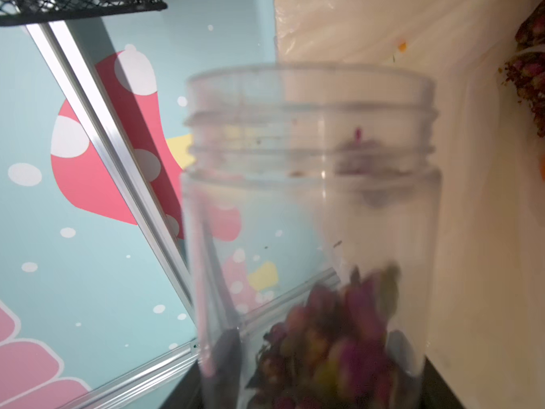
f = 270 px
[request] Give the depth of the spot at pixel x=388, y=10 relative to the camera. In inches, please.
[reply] 6.5in
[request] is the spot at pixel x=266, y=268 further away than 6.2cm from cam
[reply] Yes
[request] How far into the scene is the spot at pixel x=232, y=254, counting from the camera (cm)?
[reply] 9.5cm
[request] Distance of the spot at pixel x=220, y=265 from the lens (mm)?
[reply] 93mm
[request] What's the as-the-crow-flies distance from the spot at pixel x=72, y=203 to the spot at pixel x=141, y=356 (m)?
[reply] 0.306m
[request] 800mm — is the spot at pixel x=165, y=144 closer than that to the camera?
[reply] Yes
